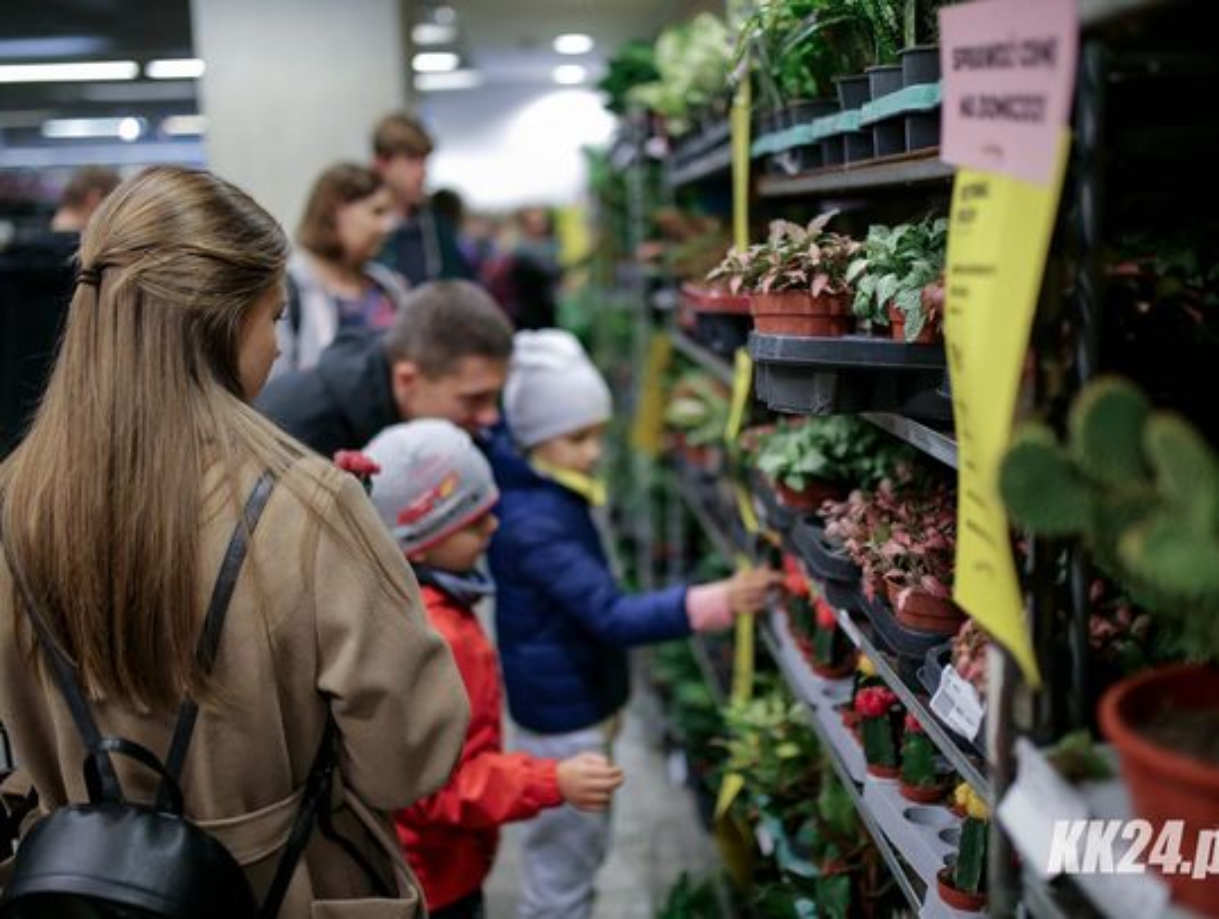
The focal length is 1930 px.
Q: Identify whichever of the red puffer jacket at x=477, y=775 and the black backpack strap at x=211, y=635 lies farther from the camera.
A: red puffer jacket
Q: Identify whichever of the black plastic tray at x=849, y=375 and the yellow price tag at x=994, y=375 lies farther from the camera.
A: black plastic tray
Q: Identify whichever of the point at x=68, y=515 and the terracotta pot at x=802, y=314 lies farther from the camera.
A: terracotta pot at x=802, y=314
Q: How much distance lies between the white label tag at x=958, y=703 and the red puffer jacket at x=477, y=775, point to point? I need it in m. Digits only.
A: 0.75
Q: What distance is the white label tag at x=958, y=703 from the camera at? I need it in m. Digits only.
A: 1.95
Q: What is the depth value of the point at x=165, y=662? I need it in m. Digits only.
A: 1.91
